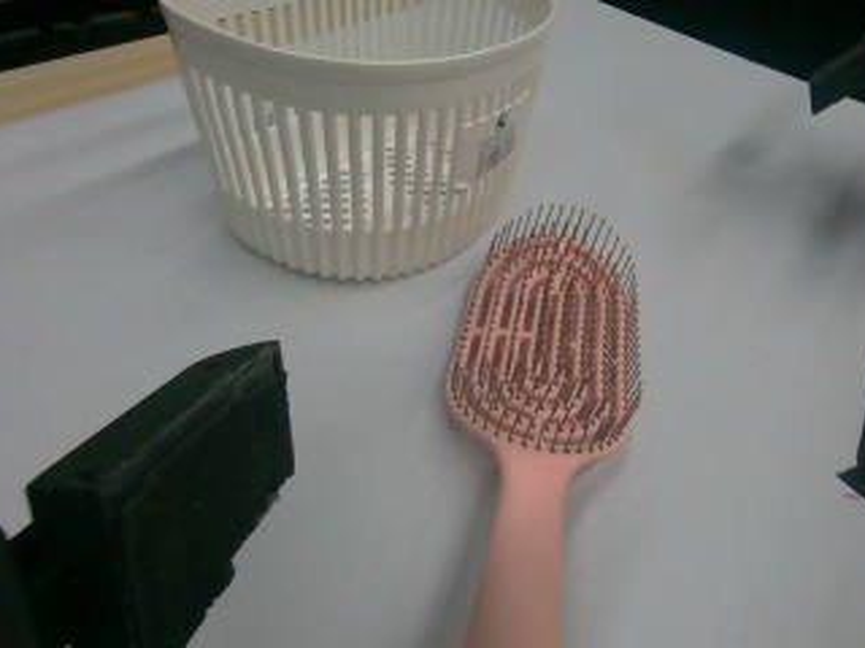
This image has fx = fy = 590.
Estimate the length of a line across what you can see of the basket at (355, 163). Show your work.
Real size ≈ 12.6 cm
Edge pixels: (204, 140), (520, 140)
Apparent size = 520 - 204 = 316 px
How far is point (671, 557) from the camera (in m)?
0.20
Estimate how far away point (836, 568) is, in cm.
21.0
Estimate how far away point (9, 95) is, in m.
0.35
